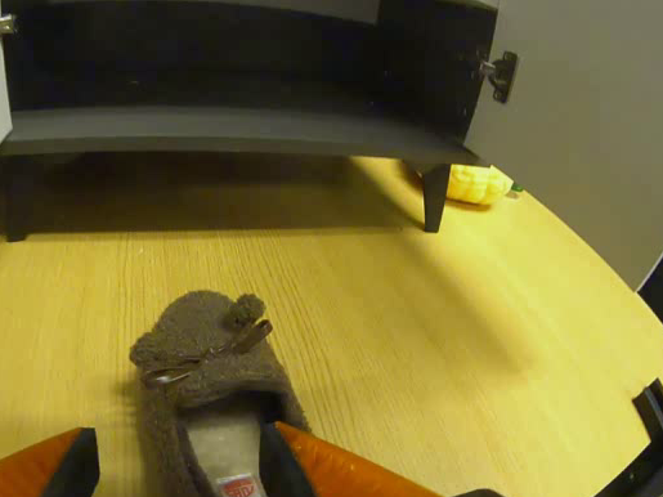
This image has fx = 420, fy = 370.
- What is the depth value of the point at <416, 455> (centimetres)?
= 25.7
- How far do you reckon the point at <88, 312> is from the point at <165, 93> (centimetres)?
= 26.0
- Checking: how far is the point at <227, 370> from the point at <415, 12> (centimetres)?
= 54.1
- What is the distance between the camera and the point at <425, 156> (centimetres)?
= 39.6
